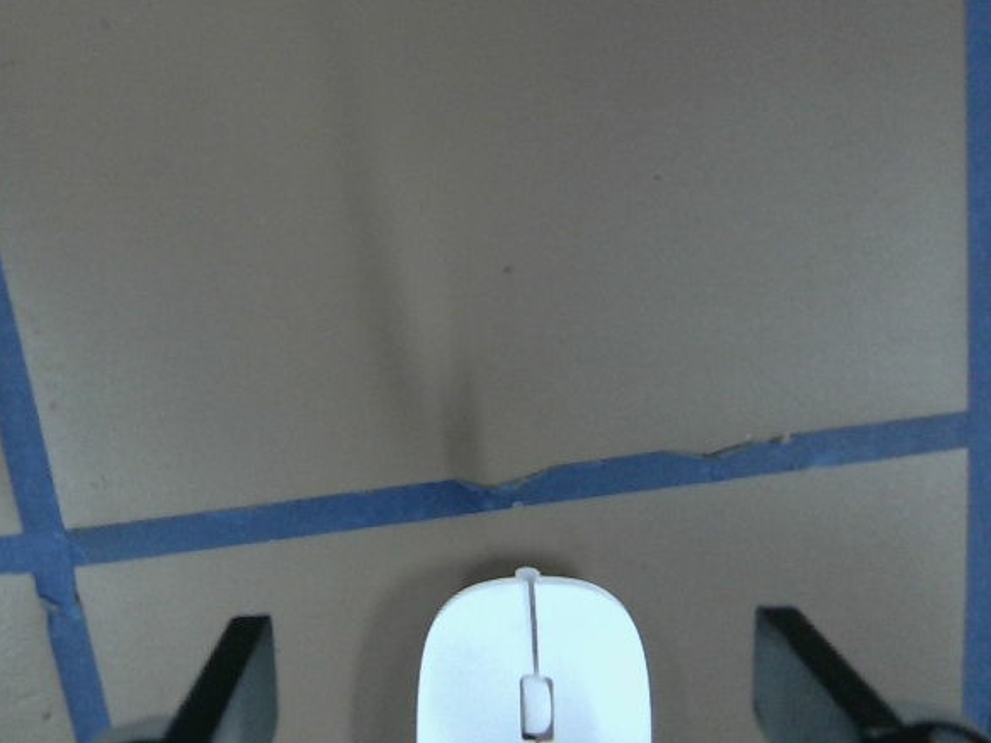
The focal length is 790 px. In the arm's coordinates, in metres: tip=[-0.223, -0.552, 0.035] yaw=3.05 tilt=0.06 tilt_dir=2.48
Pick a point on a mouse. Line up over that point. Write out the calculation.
Mouse: pixel (532, 669)
Where the gripper would land: (488, 545)
Offset right in the image ≈ 0.009 m
Offset up in the image ≈ -0.023 m
Image right, in the arm's axes = (cos(yaw), sin(yaw)) = (cos(3.05), sin(3.05)) = (-0.996, 0.091)
Image up, in the arm's axes = (-sin(yaw), cos(yaw)) = (-0.091, -0.996)
Move = offset right * image right + offset up * image up = 0.009 * (-0.996, 0.091) + (-0.023) * (-0.091, -0.996) = (-0.007, 0.024) m
Target = tip + move = (-0.223, -0.552) + (-0.007, 0.024) = (-0.230, -0.528) m
Distance to move = sqrt((-0.007)^2 + 0.024^2) = 0.025 m
Lined up already (within 0.02 m)? 0.025 >= 0.02, so no
